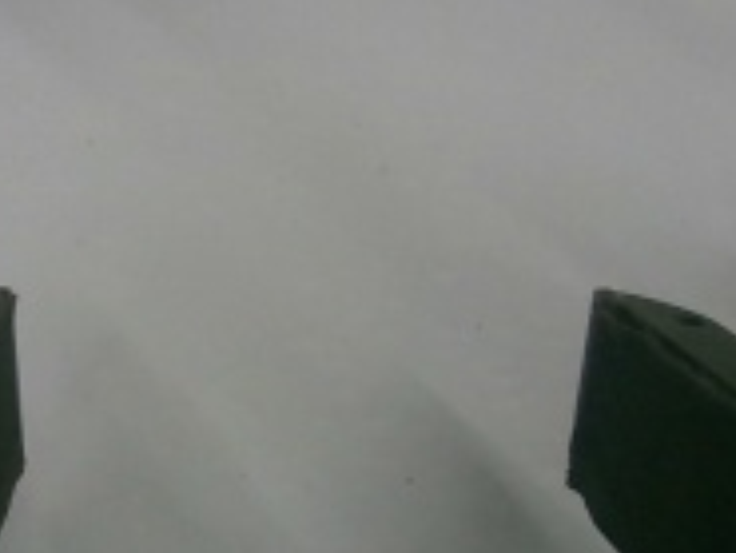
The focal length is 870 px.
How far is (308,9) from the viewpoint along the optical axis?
164mm

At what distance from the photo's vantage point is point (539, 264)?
0.143 meters

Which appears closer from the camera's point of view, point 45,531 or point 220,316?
point 45,531

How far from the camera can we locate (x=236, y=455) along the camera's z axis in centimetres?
11.7

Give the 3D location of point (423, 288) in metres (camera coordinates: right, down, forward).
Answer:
(0.008, 0.002, 0.137)

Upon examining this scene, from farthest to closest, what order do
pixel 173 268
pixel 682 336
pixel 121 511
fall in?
1. pixel 173 268
2. pixel 121 511
3. pixel 682 336

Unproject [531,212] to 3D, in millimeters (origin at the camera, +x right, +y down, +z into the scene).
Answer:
(26, -10, 148)

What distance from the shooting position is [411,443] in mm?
123

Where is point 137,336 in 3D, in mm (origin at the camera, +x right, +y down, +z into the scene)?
(-34, 9, 124)

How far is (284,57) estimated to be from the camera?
0.157 m

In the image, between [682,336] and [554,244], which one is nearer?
[682,336]

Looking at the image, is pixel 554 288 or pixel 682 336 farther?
pixel 554 288

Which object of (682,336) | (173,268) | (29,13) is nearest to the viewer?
(682,336)

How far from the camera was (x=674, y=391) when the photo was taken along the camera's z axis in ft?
0.275

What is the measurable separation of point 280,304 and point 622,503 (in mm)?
58

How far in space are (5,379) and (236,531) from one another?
1.62 inches

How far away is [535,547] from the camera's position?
0.119 m

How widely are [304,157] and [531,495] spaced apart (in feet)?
0.210

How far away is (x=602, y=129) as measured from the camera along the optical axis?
161mm

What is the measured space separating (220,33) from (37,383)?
0.245ft

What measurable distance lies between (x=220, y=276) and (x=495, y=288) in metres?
0.043

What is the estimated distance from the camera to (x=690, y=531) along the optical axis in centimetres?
8.2
